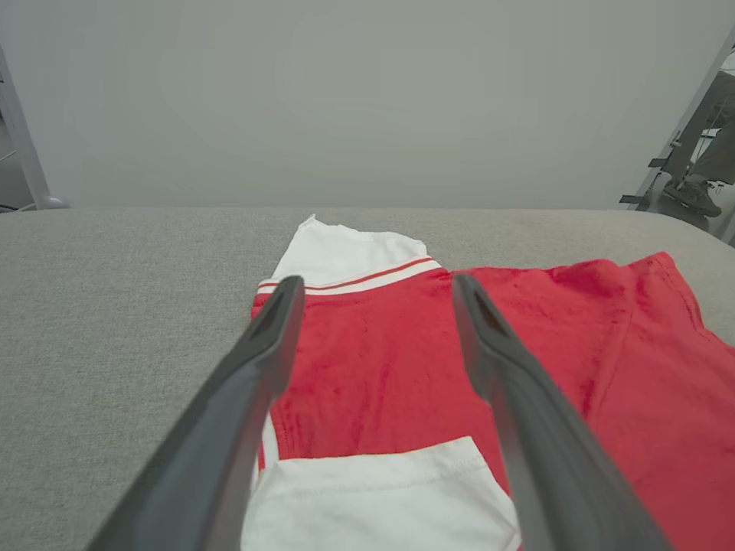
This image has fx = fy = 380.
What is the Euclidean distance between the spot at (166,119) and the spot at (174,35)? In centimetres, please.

about 12.0 cm

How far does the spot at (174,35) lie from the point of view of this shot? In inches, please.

about 19.1 in

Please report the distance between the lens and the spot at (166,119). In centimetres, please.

about 55.3 cm

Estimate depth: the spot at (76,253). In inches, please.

about 12.4 in

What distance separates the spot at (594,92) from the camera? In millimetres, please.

about 671 mm

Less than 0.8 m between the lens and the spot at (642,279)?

yes

